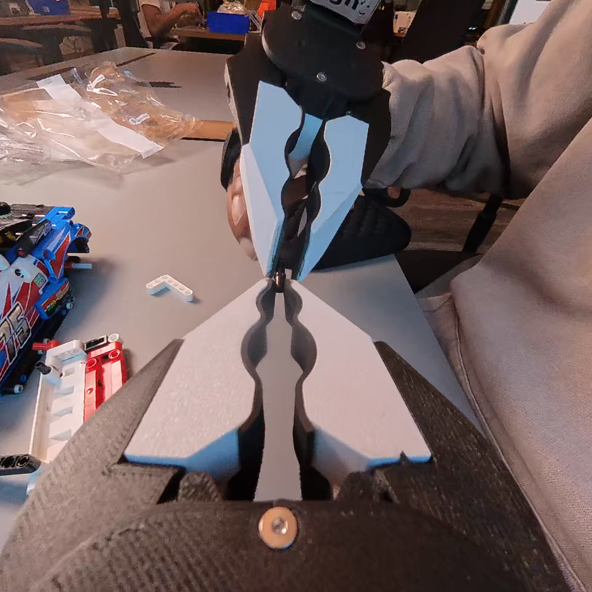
Please report the distance between the lens and point (402, 27). Give it in centimetres.
418.9
Give the 3D distance separating point (461, 228) and point (253, 403). Give it in centimetres.
210.1
More than 40 centimeters between the camera and point (371, 83)? Return a boolean.
false
From where this photo was taken, how far away is point (461, 228)? Give it in centimetres.
190.1
